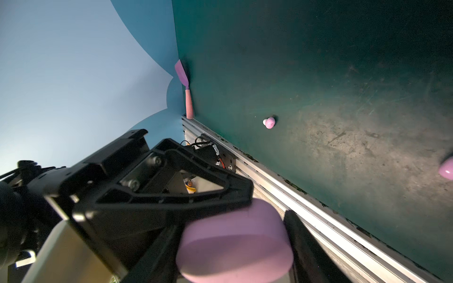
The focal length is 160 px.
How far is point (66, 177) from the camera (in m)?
0.083
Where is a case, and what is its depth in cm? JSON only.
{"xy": [235, 244], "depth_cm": 7.0}
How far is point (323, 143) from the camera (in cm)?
23.4
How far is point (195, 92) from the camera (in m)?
0.564
